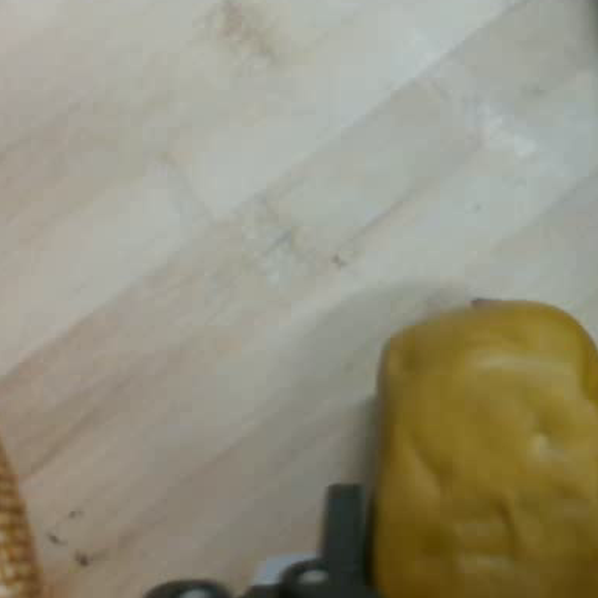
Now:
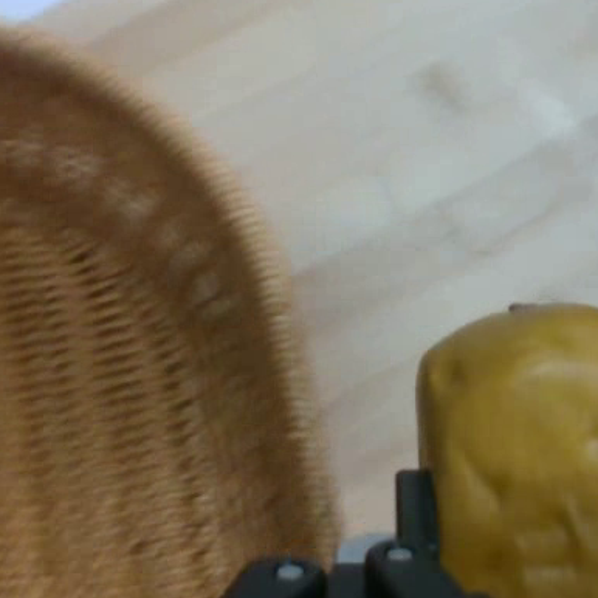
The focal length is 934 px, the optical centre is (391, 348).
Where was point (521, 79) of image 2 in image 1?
[354, 0]
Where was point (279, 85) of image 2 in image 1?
out of view
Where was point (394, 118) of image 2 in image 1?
[177, 80]
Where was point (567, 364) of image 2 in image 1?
moved
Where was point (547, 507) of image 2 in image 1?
moved
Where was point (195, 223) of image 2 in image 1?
out of view
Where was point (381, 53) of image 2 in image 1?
out of view
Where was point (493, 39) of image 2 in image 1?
out of view
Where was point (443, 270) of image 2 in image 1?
[281, 292]
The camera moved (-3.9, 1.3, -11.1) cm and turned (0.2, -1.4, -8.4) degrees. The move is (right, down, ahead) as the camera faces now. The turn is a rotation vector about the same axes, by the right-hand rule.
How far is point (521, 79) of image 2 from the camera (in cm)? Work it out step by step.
In image 1: (354, 0)
Lens distortion: small
With the camera's turn undone = (354, 0) rotated by (-0.2, 1.4, 8.4) degrees = (428, 4)
Shift in x = 428 − 521 = -93 px
Pixels from centre = 428 − 391 = 37 px
Depth = (focal length × move right − pixels from centre × move ahead) ÷ shift = (934 × (-3.9) − 37 × (-11.1)) ÷ (-93) = (-3642.6 − (-410.7)) ÷ (-93) = -3231.9 ÷ (-93) = 34.8 cm
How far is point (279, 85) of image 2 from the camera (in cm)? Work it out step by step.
In image 1: out of view, so can't triangulate
Estimated depth ≈ 35.3 cm
